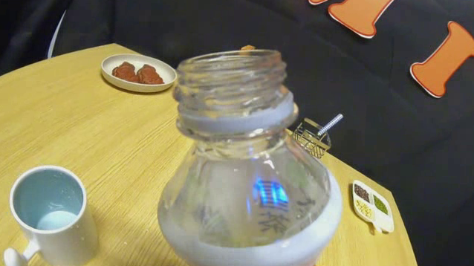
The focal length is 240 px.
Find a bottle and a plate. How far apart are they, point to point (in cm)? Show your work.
Bottle: at (249, 203), depth: about 6.9 cm
Plate: at (147, 88), depth: about 49.9 cm
Difference in the image plane: about 35.3 cm
Depth difference = 49.9 - 6.9 = 43.0 cm
Total distance = sqrt(difference in the image plane^2 + depth difference^2) = sqrt(35.3^2 + 43.0^2) = 55.6 cm
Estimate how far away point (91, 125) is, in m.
0.360
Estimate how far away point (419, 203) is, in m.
0.763
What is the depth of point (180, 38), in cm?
62.5
